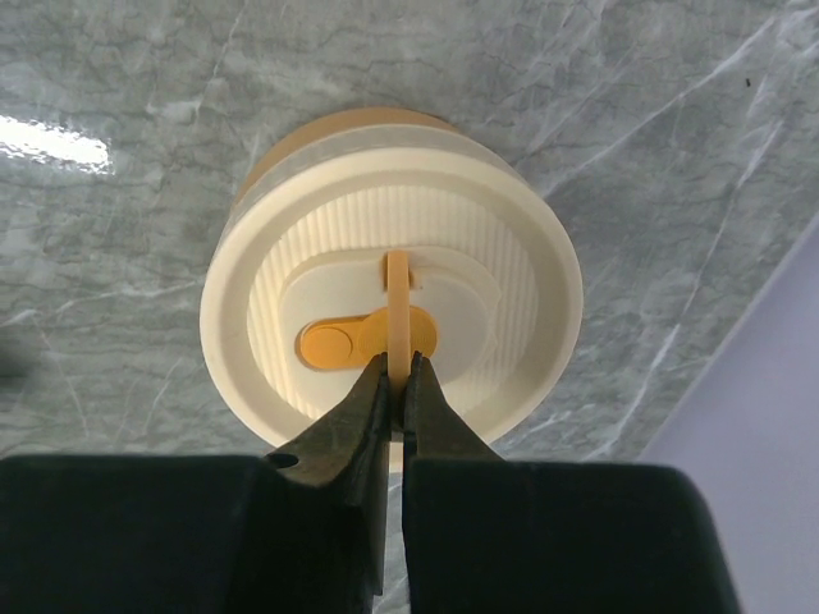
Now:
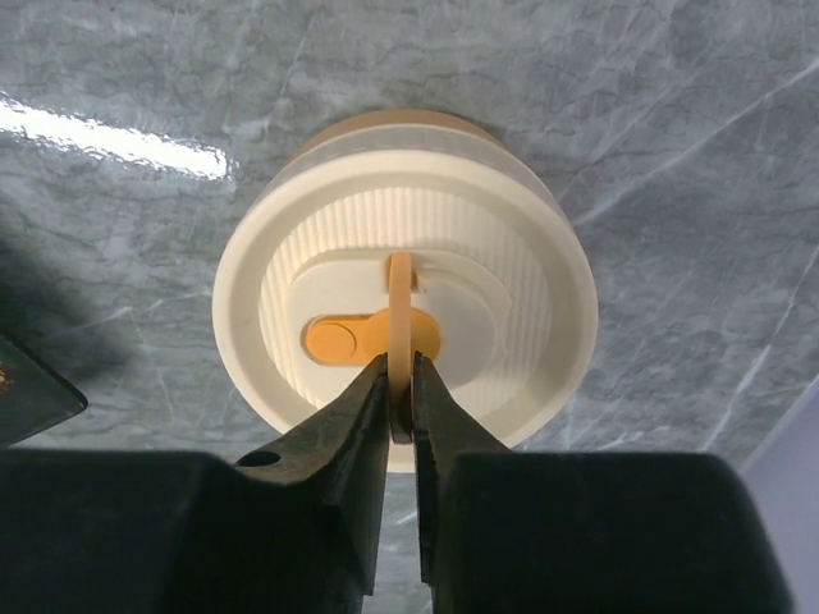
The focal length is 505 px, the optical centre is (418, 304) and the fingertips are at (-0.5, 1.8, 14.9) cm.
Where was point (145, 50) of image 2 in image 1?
[49, 14]
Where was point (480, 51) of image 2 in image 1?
[425, 39]
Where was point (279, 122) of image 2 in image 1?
[212, 103]
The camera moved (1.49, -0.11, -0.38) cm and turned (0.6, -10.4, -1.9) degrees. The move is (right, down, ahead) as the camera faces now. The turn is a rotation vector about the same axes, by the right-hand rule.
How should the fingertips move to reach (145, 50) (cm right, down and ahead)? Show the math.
Same point in image 1: (49, 14)
Lens distortion: small
Corrected for the turn = (49, 14) rotated by (-0.6, 10.4, 1.9) degrees = (184, 41)
Parallax in x = 184 - 145 = 39 px
Pixels from centre = 184 - 418 = -234 px
Depth = (focal length * move right - pixels from centre * move ahead) / parallax = (505 * 1.49 - (-234) * (-0.38)) / 39 = (752.45 - 88.92) / 39 = 663.53 / 39 = 17.0 cm
Right of the camera ~ -9.4 cm
Down from the camera ~ -8.7 cm
From the fingertips = (right, down, depth) - fingertips = (-9.4, -8.7, 17.0) - (-0.5, 1.8, 14.9) = (-8.9, -10.5, 2.1) cm
Would the fingertips close on that exact spot? no
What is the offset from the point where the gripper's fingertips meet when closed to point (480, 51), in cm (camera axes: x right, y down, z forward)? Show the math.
Same point in image 1: (425, 39)
Lens distortion: small
Corrected for the turn = (425, 39) rotated by (-0.6, 10.4, 1.9) degrees = (527, 42)
Parallax in x = 527 - 480 = 47 px
Pixels from centre = 527 - 418 = 109 px
Depth = (focal length * move right - pixels from centre * move ahead) / parallax = (505 * 1.49 - 109 * (-0.38)) / 47 = (752.45 - (-41.42)) / 47 = 793.87 / 47 = 16.9 cm
Right of the camera = (x - centre x) * depth / focal length = (480 - 418) * 16.9 / 505 = 2.1 cm
Down from the camera = (y - centre y) * depth / focal length = (51 - 304) * 16.9 / 505 = -8.5 cm
From the fingertips = (right, down, depth) - fingertips = (2.1, -8.5, 16.9) - (-0.5, 1.8, 14.9) = (2.6, -10.3, 2.0) cm
Would the fingertips close on that exact spot? no
